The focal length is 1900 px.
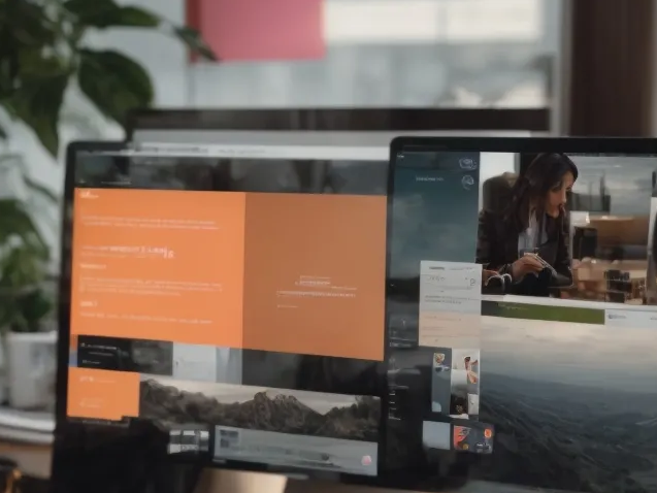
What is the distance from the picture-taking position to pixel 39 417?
7.41ft

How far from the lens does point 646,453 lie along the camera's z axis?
165cm

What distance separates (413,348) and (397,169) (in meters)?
0.16

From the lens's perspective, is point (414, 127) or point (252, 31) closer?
point (414, 127)

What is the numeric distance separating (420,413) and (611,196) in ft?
0.87

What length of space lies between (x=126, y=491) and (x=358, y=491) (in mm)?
237

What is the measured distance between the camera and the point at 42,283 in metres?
2.60

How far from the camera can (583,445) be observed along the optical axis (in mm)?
1674

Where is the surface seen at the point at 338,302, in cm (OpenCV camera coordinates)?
(1, 5, 180)

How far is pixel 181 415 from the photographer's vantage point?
73.8 inches

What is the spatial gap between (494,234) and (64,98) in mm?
1055

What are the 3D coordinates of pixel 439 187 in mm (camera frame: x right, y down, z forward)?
(97, -52, 1730)

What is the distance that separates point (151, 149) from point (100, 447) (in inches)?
12.0

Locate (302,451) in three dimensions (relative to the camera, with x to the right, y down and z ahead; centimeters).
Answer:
(-2, 20, 182)

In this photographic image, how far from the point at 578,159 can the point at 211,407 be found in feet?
1.45

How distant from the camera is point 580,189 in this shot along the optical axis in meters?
1.66

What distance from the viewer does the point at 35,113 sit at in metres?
2.56

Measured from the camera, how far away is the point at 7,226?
8.64 feet

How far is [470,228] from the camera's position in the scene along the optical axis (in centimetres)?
172
